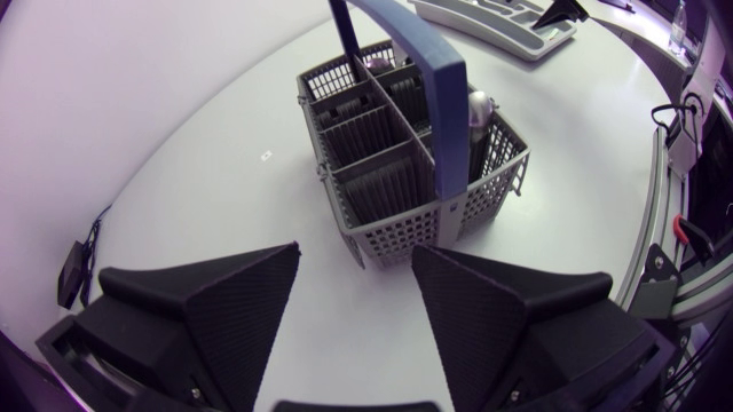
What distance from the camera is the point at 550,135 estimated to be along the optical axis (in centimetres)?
28.5

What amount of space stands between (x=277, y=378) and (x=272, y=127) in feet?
1.283

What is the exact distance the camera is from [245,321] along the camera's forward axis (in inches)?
2.39

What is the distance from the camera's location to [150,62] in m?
0.438

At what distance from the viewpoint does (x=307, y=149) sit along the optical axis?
38.4cm

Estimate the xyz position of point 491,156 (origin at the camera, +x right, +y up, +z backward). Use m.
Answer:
(0.126, 0.029, -0.217)

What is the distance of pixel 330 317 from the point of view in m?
0.245

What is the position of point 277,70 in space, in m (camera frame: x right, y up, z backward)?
(-0.189, 0.283, -0.566)

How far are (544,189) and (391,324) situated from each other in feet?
0.765

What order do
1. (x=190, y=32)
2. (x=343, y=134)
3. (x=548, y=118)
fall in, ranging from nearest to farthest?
(x=343, y=134), (x=548, y=118), (x=190, y=32)

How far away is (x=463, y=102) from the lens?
10.4 cm

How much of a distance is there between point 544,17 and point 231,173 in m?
0.575

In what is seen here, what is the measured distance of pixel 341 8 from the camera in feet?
0.736

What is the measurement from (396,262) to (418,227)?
0.084 m

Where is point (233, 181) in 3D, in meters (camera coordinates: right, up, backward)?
(-0.202, 0.009, -0.394)

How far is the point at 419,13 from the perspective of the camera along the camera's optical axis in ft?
1.740

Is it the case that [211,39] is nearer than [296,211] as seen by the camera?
No

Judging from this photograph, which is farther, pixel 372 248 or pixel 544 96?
pixel 544 96

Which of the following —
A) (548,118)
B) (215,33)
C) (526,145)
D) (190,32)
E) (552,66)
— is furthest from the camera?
(215,33)

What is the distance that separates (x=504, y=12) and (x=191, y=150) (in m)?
0.791

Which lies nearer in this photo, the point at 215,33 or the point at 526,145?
the point at 526,145

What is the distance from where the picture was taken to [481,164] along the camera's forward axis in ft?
0.752

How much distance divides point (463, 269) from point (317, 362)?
23.1cm
